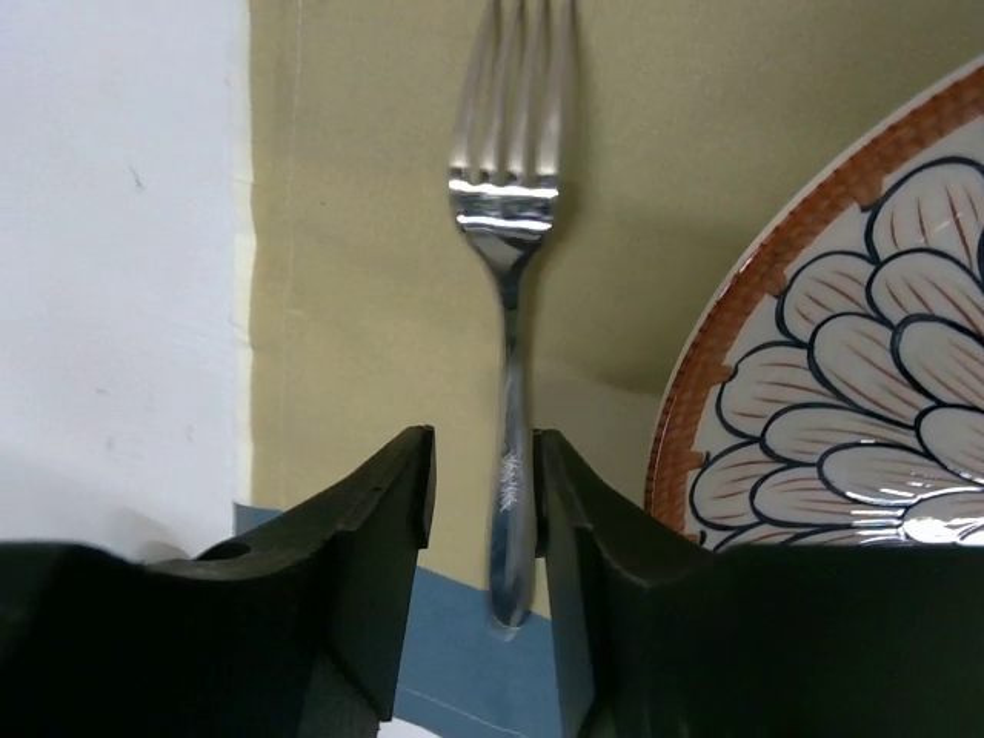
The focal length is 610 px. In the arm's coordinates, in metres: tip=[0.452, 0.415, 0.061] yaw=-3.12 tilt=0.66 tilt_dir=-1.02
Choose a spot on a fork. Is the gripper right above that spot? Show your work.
Fork: at (503, 185)
Going straight down, the gripper lands at: (523, 401)
Offset right in the picture ≈ -0.003 m
Offset up in the picture ≈ 0.061 m
Picture right, in the arm's axes = (cos(yaw), sin(yaw)) = (cos(-3.12), sin(-3.12)) = (-1.000, -0.022)
Picture up, in the arm's axes = (-sin(yaw), cos(yaw)) = (0.022, -1.000)
Move = offset right × picture right + offset up × picture up = -0.003 × (-1.000, -0.022) + 0.061 × (0.022, -1.000) = (0.004, -0.061) m
New position = tip + move = (0.452, 0.415) + (0.004, -0.061) = (0.456, 0.354) m
Distance to move = √(0.004² + (-0.061)²) = 0.061 m
Lined up (within 0.02 m)? 0.061 ≥ 0.02, so no
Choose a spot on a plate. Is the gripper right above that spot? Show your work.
Plate: at (821, 415)
Going straight down, the gripper lands at: (523, 401)
Offset right in the picture ≈ 0.076 m
Offset up in the picture ≈ 0.009 m (measured parallel to the ground, though from here the point appears below the landing spot)
Picture right, in the arm's axes = (cos(yaw), sin(yaw)) = (cos(-3.12), sin(-3.12)) = (-1.000, -0.022)
Picture up, in the arm's axes = (-sin(yaw), cos(yaw)) = (0.022, -1.000)
Move = offset right × picture right + offset up × picture up = 0.076 × (-1.000, -0.022) + 0.009 × (0.022, -1.000) = (-0.076, -0.011) m
New position = tip + move = (0.452, 0.415) + (-0.076, -0.011) = (0.376, 0.404) m
Distance to move = √((-0.076)² + (-0.011)²) = 0.077 m
Lined up (within 0.02 m)? 0.077 ≥ 0.02, so no
